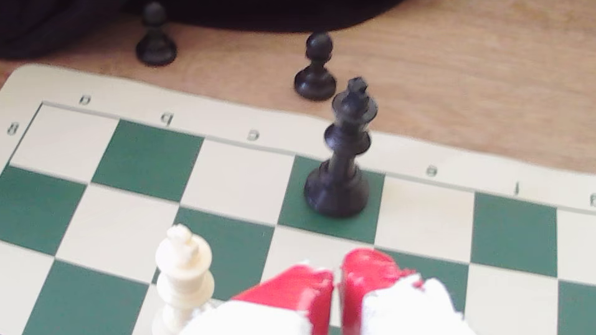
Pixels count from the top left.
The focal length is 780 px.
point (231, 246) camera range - 27.7 centimeters
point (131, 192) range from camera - 28.8 centimeters
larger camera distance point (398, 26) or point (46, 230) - point (398, 26)
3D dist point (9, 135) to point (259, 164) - 10.5 centimeters
